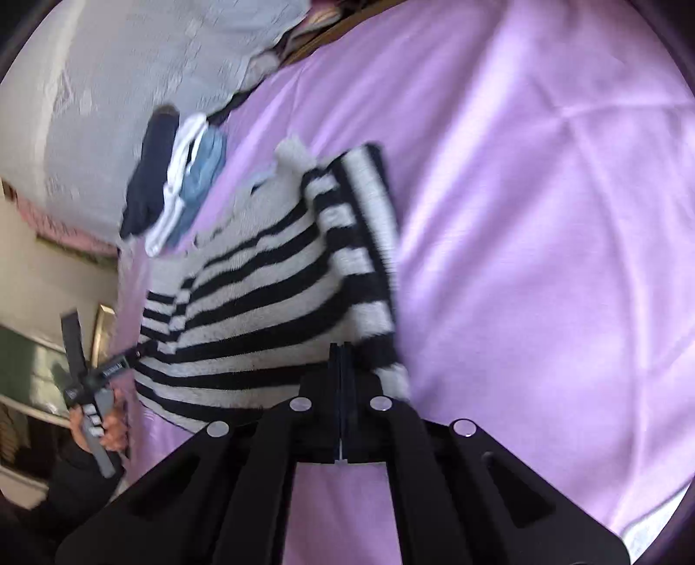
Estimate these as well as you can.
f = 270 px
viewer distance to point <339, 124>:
21 centimeters
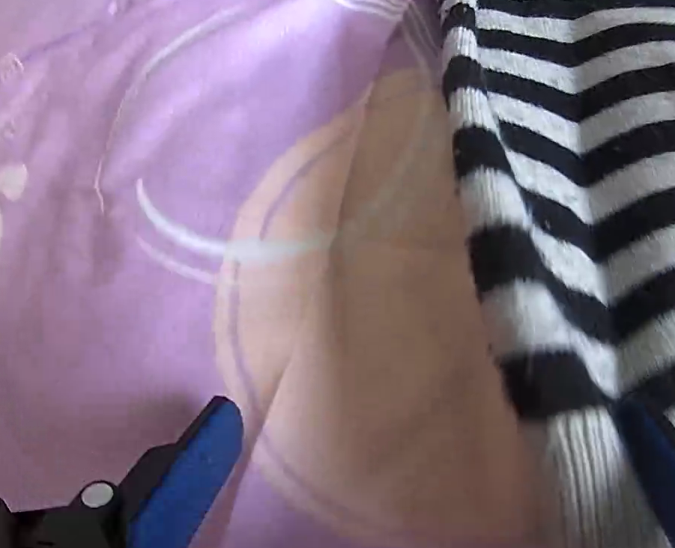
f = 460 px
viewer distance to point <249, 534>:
11 centimeters
